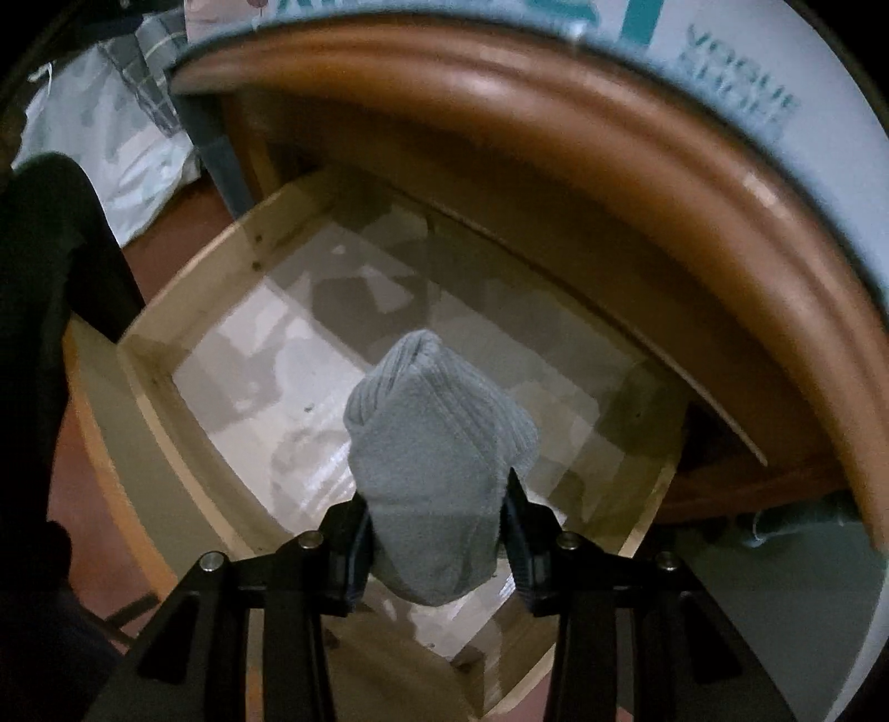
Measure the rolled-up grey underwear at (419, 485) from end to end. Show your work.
True size ≈ 5.9 cm
Endpoints: (375, 537), (501, 389)
Size in the image = √((501 − 375)² + (537 − 389)²) = 194 px
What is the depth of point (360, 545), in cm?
8.0
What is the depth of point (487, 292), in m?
0.287
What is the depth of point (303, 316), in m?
0.272
